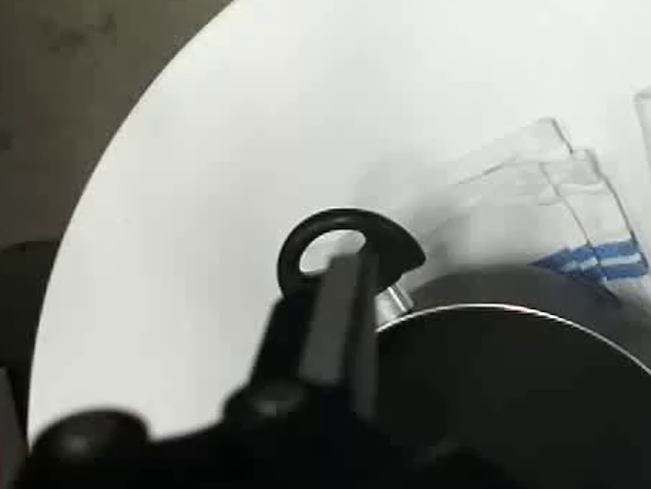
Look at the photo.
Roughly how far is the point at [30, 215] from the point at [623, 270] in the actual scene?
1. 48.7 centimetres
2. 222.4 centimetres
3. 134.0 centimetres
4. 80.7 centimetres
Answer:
3. 134.0 centimetres
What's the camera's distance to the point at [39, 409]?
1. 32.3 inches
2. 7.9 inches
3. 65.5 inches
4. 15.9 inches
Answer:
1. 32.3 inches
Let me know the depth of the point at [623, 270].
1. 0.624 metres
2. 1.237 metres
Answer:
1. 0.624 metres
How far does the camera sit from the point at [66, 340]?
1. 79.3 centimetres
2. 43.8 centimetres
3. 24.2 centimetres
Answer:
1. 79.3 centimetres
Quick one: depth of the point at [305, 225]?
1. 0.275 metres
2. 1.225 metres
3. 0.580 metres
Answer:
3. 0.580 metres
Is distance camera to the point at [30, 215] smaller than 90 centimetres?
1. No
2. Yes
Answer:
1. No
